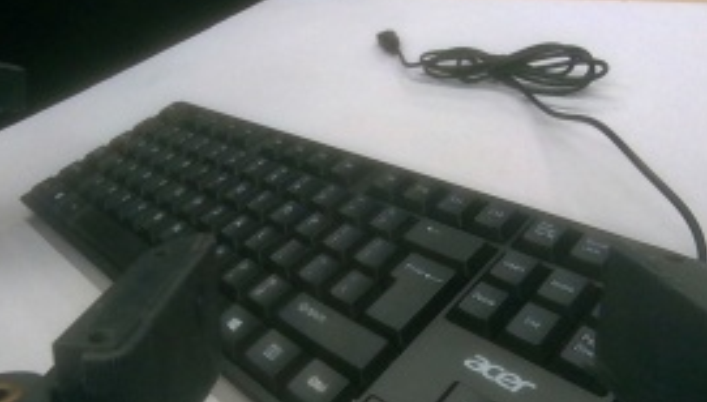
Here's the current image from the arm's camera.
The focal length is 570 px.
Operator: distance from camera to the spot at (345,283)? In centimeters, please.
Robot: 21.6 cm
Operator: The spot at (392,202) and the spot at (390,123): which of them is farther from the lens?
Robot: The spot at (390,123)
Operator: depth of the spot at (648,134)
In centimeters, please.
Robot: 28.6 cm
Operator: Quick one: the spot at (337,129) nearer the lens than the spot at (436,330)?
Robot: No
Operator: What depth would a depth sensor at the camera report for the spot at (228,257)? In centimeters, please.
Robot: 24.8 cm
